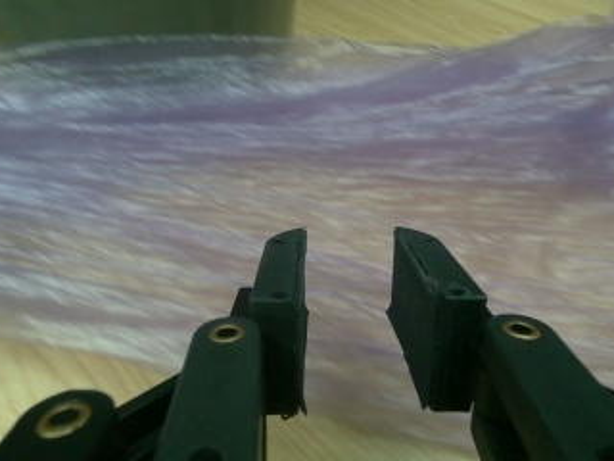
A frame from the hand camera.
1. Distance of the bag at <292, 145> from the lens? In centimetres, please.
Approximately 19.2 centimetres.
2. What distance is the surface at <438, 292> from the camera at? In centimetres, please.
Approximately 7.4 centimetres.
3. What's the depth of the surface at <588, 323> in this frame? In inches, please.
Approximately 5.7 inches.
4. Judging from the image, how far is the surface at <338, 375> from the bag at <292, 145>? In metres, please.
Approximately 0.106 metres.
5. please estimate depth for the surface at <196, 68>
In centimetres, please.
Approximately 21.6 centimetres.
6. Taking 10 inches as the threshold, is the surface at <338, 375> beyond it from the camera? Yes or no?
No.
